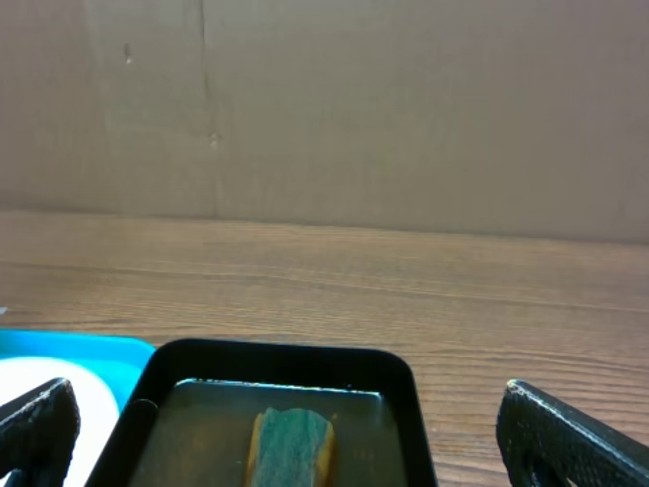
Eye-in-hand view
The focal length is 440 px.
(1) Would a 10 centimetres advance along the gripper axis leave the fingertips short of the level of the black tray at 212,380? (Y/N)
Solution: Y
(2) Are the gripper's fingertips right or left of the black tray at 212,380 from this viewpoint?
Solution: right
